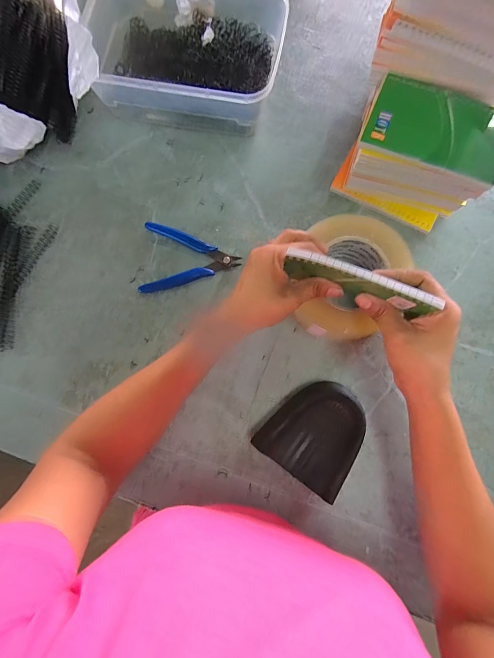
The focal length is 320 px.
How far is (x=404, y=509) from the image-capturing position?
34.2 centimetres

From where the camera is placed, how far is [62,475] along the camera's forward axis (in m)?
0.265

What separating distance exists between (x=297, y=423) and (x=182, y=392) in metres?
0.128

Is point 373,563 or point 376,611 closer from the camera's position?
point 376,611

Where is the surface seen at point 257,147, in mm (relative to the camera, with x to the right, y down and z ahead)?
(14, -239, 421)

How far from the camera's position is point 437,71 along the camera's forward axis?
0.310 metres

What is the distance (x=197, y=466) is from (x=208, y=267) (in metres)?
0.231

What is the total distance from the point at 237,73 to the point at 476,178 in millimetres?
307

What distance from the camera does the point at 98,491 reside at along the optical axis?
276 millimetres

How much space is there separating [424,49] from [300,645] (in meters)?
0.474

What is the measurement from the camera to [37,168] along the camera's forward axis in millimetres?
423

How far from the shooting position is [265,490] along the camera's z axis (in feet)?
1.149

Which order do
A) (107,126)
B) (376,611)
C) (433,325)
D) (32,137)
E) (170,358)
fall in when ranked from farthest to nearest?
(107,126), (32,137), (170,358), (433,325), (376,611)

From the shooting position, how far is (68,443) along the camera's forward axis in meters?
0.290

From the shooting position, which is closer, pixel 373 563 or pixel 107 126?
pixel 373 563

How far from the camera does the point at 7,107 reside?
1.195 ft

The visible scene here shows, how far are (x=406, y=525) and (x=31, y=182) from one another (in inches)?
23.90

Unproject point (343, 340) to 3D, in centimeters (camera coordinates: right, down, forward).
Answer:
(11.2, 1.4, 37.0)

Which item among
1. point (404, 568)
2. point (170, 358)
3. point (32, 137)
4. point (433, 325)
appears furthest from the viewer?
point (32, 137)

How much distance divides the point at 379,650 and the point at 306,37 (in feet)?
2.161

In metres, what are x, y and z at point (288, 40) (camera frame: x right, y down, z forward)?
(0.059, -0.410, 0.453)

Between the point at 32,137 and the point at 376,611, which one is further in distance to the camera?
the point at 32,137

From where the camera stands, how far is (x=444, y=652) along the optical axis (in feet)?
0.858
